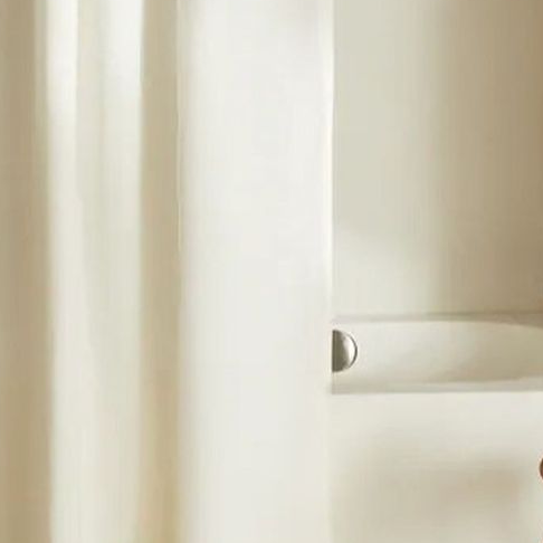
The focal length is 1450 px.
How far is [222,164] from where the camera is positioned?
2.61 meters

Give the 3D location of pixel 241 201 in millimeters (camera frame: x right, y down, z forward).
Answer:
(-53, -126, 2621)

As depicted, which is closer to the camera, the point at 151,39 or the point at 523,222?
the point at 151,39

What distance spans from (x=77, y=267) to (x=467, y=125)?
1321 millimetres

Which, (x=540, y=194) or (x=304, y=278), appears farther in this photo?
(x=540, y=194)

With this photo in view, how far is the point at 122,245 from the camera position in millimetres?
2728

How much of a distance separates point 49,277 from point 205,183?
13.0 inches

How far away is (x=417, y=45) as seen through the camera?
142 inches

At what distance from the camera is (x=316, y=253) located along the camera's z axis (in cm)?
265

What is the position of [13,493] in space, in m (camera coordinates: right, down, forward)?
(-0.49, 0.42, 2.77)

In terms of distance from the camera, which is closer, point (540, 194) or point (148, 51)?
point (148, 51)

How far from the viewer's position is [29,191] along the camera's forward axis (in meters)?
2.69

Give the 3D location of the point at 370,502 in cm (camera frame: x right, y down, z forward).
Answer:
(19, 45, 280)

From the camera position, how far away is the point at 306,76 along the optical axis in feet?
8.60

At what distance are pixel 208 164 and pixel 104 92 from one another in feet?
0.86

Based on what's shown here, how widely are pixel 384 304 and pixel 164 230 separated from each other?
1.07 meters

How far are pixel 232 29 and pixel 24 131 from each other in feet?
1.44

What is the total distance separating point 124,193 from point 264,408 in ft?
1.57

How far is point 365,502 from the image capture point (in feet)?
9.18

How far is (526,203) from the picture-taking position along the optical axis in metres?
3.61

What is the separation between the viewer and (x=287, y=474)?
8.80 ft
